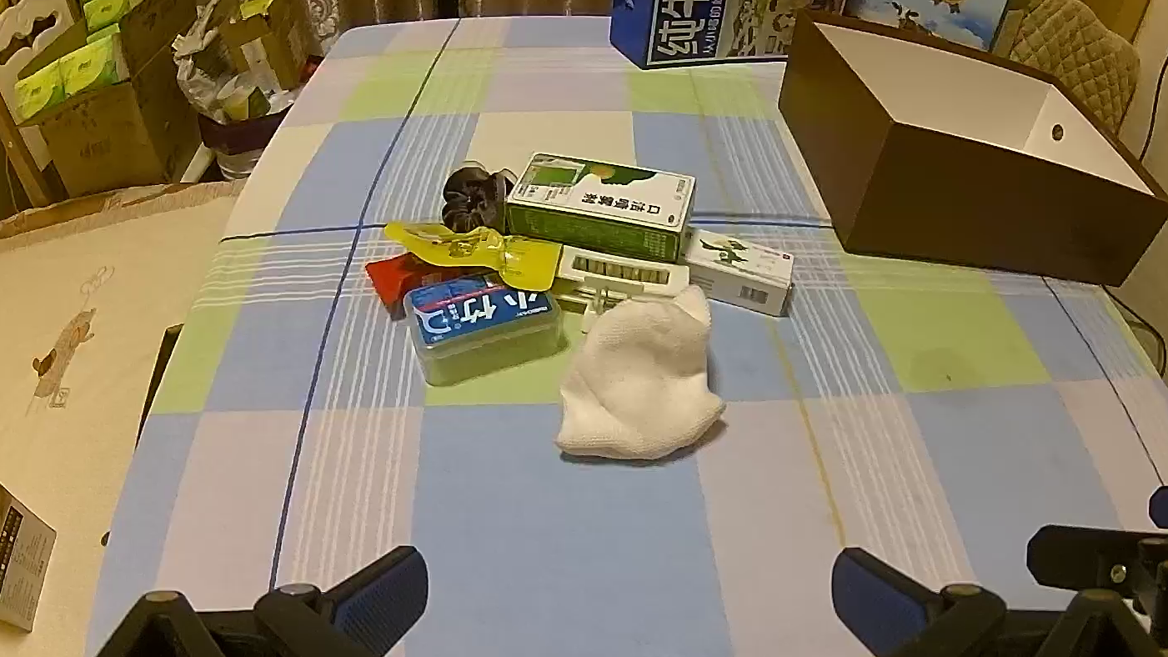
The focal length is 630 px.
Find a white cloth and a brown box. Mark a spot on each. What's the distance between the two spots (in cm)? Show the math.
White cloth: at (638, 397), depth ≈ 31.4 cm
Brown box: at (934, 148), depth ≈ 37.6 cm
Offset in the image plane ≈ 27.4 cm
Depth offset = 37.6 − 31.4 = 6.2 cm
Total distance = √(offset in the image plane² + depth offset²) = √(27.4² + 6.2²) = 28.1 cm
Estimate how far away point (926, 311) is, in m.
0.427
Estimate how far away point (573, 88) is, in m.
0.576
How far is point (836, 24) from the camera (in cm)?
51.3
